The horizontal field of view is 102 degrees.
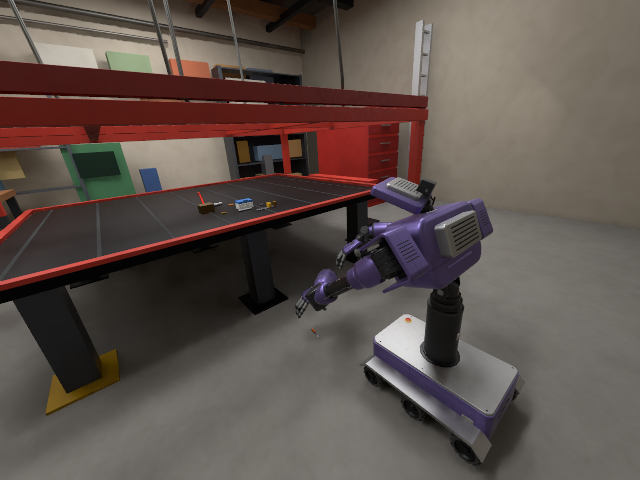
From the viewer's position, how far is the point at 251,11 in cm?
595.7

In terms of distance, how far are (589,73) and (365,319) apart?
185.14 inches

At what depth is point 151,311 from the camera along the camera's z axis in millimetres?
2464

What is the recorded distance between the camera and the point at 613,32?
334.0 centimetres

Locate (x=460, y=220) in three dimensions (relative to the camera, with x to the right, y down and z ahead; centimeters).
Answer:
(62.0, -8.6, 114.1)

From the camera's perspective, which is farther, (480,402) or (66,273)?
(66,273)

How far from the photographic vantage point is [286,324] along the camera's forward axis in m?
2.174

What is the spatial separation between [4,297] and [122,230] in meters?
0.856

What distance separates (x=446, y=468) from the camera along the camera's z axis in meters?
1.182

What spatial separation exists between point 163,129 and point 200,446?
253.6 cm

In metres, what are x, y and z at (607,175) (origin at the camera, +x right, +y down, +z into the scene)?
(4.132, -0.927, 3.718)

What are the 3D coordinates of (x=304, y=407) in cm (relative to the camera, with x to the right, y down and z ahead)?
(-8.9, 96.6, 149.1)

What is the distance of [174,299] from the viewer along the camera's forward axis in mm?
2636

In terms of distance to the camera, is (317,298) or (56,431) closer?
(317,298)

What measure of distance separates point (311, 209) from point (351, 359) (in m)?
1.252

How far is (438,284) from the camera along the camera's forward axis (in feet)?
3.572

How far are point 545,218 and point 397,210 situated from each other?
92.77 inches

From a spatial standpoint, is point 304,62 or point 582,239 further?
point 304,62

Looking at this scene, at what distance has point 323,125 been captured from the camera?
3588 mm

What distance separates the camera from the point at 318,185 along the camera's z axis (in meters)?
3.485

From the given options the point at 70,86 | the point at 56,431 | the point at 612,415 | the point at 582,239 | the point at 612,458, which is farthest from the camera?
the point at 582,239

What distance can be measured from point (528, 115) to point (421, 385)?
4.889m

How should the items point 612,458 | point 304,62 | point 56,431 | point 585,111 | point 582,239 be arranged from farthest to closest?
point 304,62
point 585,111
point 582,239
point 56,431
point 612,458
